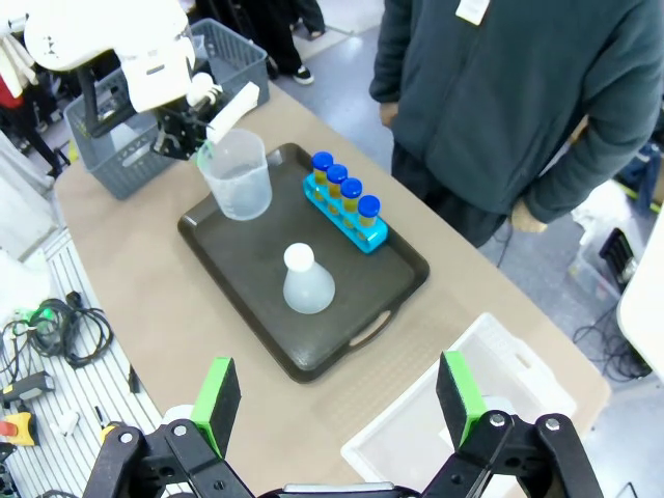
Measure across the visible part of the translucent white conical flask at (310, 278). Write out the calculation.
Real size: about 7.3 cm
Edges: (285, 278), (332, 278)
Size in pixels = 332 - 285 = 47 px
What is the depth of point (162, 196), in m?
0.731
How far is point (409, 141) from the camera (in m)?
0.714
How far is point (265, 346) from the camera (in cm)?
55.8
